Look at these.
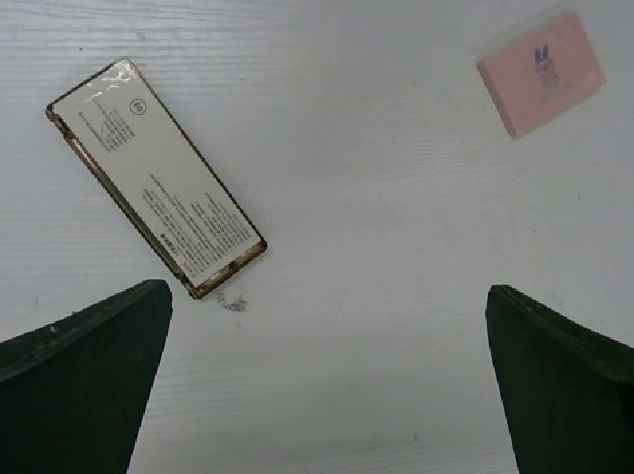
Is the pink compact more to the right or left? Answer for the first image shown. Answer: right
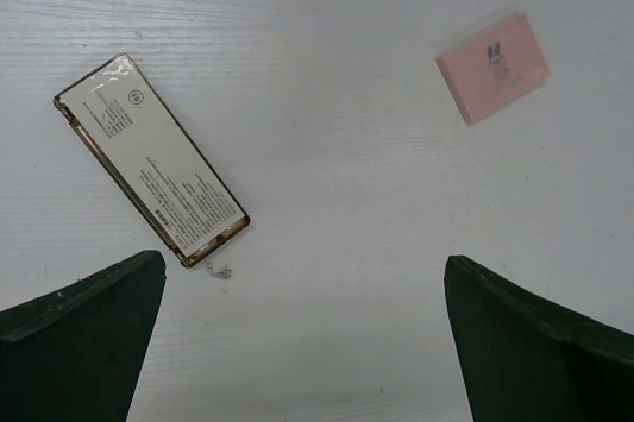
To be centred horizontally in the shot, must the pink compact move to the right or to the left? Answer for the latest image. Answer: left
